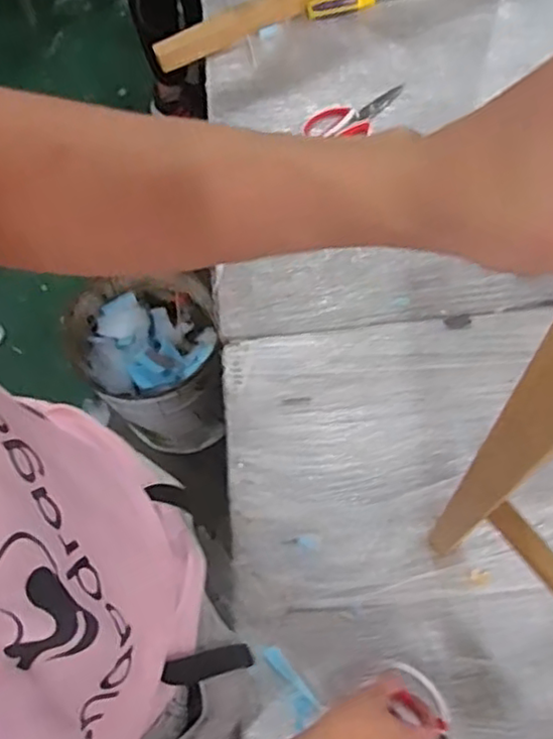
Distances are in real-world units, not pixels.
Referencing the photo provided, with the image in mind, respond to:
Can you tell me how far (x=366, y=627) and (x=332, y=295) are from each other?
1.485ft

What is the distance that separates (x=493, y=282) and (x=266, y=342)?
328mm

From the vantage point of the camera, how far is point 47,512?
0.33 m

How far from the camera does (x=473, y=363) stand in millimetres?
853

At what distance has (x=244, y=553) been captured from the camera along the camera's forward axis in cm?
78.2

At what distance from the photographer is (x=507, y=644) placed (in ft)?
2.29

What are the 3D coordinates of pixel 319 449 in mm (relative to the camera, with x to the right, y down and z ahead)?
(61, 111, 833)

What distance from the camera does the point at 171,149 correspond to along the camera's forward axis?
29.3cm

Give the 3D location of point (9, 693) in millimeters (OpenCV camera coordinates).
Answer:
(-97, 121, 235)

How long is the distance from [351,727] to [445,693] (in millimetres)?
184

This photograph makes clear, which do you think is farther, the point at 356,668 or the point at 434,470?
the point at 434,470

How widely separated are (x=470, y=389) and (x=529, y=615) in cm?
29.7

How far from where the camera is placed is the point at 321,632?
0.73 metres

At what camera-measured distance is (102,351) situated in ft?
4.35

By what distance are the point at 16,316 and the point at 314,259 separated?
0.98 meters

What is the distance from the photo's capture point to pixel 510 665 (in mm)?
687

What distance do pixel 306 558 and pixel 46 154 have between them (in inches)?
23.10

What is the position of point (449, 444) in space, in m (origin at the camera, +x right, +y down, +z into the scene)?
(0.229, 0.103, 0.809)

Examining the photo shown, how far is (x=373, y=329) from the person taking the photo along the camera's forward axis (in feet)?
2.93
